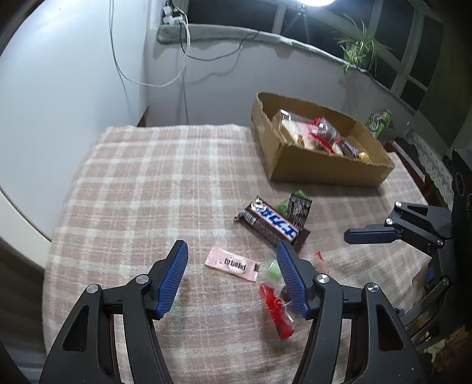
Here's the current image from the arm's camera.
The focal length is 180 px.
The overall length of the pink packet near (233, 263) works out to 5.0 cm.
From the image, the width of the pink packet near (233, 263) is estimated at 1.9 cm.
